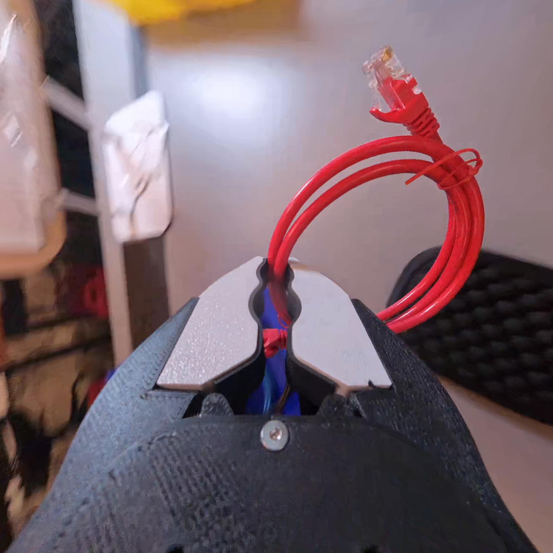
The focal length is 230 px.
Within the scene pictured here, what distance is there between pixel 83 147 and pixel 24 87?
5.997 ft

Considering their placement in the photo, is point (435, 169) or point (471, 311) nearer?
point (435, 169)

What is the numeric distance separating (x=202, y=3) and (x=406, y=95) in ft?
1.319

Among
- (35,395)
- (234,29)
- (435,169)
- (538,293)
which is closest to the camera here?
(435,169)

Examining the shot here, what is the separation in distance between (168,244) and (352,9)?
0.394 m

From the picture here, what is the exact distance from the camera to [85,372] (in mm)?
2167

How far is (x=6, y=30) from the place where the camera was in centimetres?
25.8

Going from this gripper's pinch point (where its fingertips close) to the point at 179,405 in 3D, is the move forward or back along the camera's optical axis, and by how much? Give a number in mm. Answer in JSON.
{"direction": "back", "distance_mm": 85}

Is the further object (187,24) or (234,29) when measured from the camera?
(187,24)

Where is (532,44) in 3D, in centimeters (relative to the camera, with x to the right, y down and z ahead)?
(21.0, -19.0, 19.1)

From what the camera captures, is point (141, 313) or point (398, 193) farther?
point (141, 313)

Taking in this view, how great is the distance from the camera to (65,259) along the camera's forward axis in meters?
1.882

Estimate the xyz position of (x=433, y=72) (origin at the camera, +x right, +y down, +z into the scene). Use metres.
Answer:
(0.150, -0.195, 0.222)

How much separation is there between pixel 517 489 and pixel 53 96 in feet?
2.375

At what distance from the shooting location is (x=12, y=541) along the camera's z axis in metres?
1.192

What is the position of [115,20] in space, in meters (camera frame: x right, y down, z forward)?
(-0.289, -0.459, 0.416)

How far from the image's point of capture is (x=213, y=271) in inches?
14.76

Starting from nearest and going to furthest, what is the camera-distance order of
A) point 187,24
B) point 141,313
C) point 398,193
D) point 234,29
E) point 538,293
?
point 538,293, point 398,193, point 234,29, point 187,24, point 141,313

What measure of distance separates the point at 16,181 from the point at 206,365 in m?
0.361

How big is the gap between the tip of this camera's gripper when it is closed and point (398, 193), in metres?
0.183

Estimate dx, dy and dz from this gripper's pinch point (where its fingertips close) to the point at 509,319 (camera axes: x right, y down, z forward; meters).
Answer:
(0.202, 0.047, 0.057)

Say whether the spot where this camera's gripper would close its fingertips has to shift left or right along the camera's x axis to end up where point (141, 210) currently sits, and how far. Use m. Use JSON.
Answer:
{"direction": "left", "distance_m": 0.251}

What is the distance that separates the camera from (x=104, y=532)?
0.124 feet

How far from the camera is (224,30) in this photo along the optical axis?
31.9cm

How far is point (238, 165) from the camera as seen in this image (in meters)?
0.332

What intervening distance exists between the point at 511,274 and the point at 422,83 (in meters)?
0.198

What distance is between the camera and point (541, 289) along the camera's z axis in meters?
0.191
